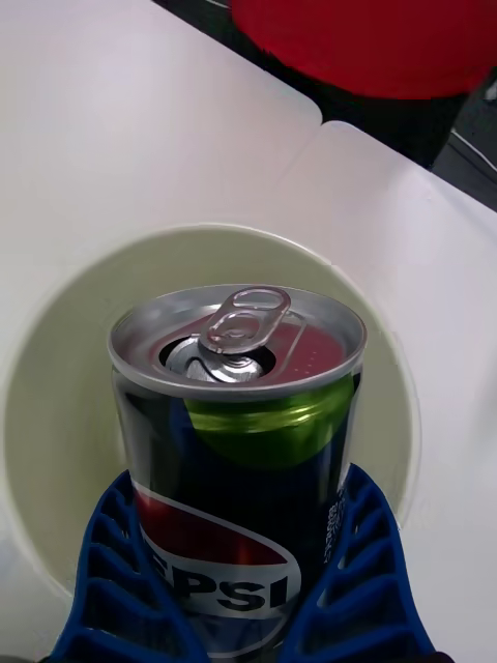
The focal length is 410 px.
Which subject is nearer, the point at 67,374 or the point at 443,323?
the point at 67,374

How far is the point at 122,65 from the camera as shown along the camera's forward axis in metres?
0.56

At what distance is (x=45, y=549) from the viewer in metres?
0.17

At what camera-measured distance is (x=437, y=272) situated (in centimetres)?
52.8

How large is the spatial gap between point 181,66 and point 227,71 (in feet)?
0.22

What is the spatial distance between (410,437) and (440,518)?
285mm

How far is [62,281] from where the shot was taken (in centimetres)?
20.2

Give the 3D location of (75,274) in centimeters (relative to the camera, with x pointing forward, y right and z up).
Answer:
(20.5, -8.7, 3.0)

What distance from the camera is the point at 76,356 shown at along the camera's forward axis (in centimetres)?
24.0

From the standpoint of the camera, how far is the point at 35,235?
1.494 feet

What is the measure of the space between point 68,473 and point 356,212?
46.4 cm

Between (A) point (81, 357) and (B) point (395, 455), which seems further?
(A) point (81, 357)

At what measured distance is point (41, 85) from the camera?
1.729 ft

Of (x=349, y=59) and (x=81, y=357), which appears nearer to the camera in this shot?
(x=81, y=357)

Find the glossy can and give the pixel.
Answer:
[241, 456]

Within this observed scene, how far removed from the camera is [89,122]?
521mm

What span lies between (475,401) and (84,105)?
0.62 metres

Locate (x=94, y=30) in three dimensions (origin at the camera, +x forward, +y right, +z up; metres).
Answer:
(0.573, -0.216, 0.431)
